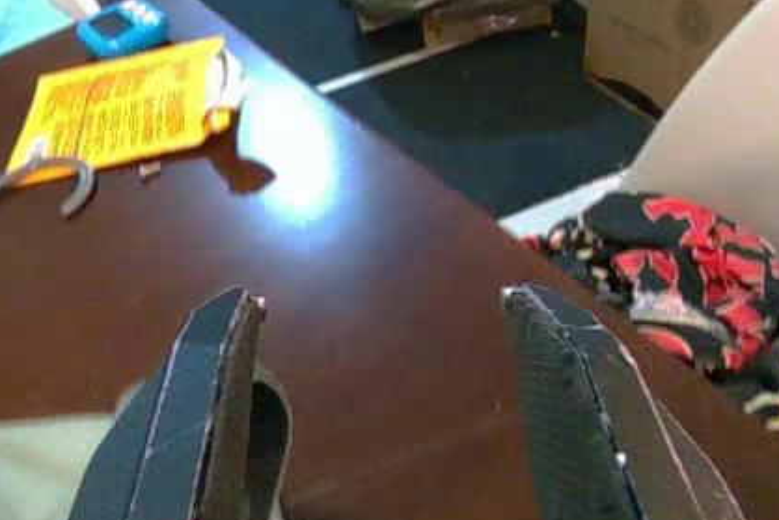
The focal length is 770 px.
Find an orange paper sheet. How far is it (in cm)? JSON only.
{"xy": [122, 105], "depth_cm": 48.9}
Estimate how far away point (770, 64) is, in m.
0.473
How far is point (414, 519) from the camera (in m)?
0.253
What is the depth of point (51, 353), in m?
0.345
